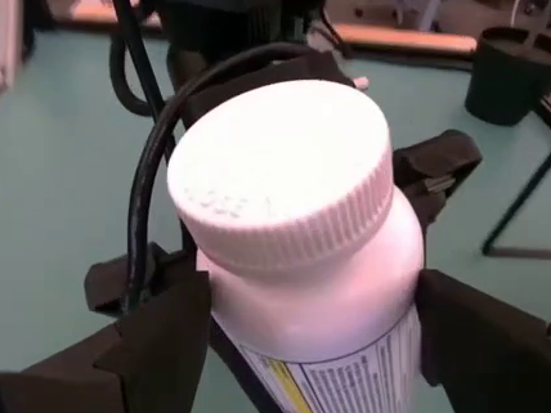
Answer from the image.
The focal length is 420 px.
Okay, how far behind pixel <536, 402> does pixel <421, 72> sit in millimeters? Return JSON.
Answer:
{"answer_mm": 542}
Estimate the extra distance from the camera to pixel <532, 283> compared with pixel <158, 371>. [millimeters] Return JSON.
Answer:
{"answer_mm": 288}
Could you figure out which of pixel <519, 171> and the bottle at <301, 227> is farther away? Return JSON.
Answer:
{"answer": "pixel <519, 171>"}
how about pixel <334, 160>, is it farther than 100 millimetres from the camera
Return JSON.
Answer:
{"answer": false}
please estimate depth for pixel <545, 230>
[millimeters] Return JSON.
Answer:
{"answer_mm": 407}
